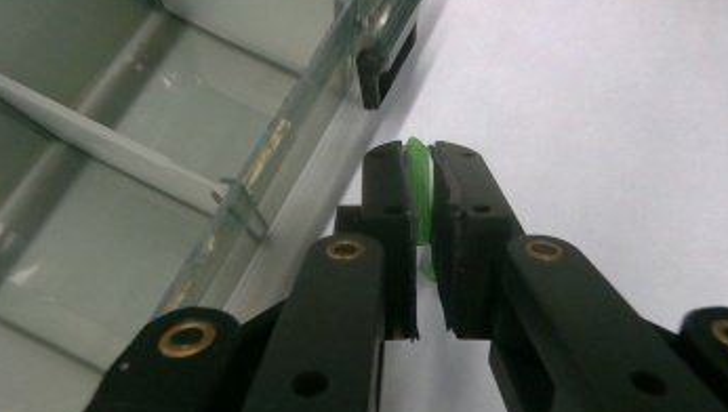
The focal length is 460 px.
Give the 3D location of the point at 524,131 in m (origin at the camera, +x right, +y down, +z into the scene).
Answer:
(0.049, -0.023, 0.136)

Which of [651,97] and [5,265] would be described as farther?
[651,97]

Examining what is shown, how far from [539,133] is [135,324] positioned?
124 mm

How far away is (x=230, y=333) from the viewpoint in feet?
0.21

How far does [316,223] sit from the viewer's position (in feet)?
0.41

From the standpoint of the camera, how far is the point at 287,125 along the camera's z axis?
93 millimetres

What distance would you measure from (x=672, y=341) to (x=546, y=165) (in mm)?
79

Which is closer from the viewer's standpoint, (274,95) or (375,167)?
(375,167)

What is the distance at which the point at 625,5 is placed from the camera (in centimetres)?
15.2

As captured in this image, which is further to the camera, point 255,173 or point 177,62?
point 177,62

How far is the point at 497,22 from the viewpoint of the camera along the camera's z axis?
0.15 meters

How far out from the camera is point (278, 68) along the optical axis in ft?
0.46

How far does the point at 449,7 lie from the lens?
0.487 ft

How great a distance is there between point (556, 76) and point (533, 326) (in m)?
0.10

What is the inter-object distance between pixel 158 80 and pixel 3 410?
0.302 ft

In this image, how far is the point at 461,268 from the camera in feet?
0.28

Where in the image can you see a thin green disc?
(419, 181)

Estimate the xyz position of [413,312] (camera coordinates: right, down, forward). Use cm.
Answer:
(1.0, 2.1, 8.7)
